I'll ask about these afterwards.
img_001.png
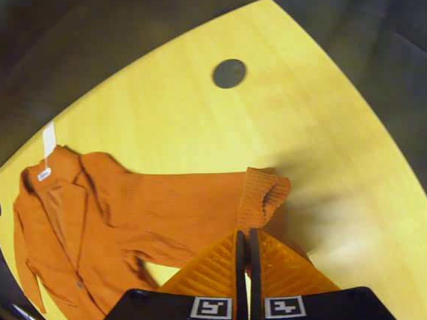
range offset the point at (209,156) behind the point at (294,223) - 5.9cm
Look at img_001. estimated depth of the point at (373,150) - 24.1cm
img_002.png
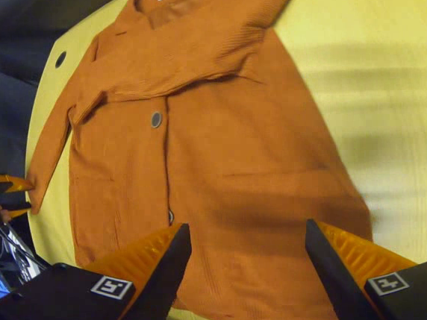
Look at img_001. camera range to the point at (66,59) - 32.5cm
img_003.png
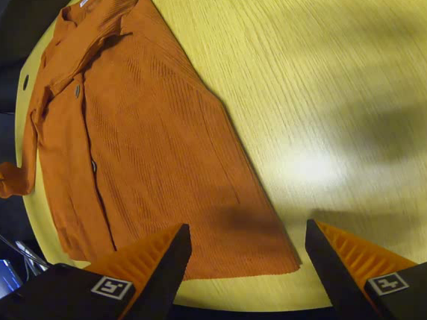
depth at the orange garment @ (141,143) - 23.6cm
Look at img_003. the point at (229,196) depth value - 18.7cm
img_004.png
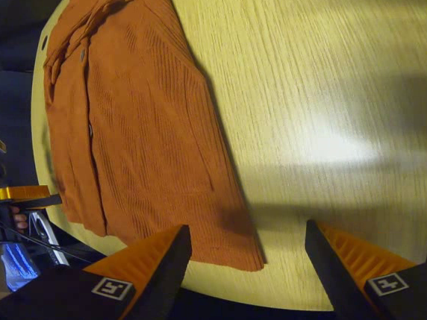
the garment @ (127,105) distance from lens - 22.7cm
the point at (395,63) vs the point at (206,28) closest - The point at (395,63)
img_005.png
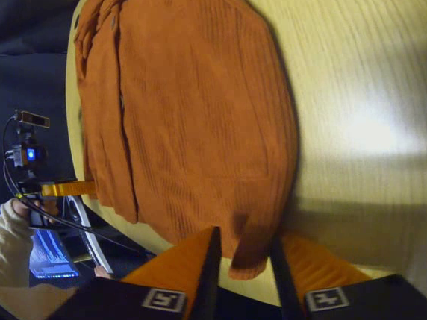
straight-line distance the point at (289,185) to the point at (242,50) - 8.8cm
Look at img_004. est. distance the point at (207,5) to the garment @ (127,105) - 13.4cm
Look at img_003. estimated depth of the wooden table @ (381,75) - 12.7cm
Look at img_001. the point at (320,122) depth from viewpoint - 27.4cm
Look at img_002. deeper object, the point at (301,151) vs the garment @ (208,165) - The garment @ (208,165)
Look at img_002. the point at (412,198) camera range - 15.8cm
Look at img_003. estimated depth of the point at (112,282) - 7.7cm
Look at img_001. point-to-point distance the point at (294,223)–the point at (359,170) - 10.3cm
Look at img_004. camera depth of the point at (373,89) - 10.4cm
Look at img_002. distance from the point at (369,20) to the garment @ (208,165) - 26.6cm
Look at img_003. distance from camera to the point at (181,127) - 20.5cm
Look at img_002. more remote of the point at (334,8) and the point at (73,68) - The point at (73,68)
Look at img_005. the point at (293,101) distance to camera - 11.4cm
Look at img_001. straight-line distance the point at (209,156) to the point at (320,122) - 15.2cm
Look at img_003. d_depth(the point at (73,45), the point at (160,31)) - 8.3cm
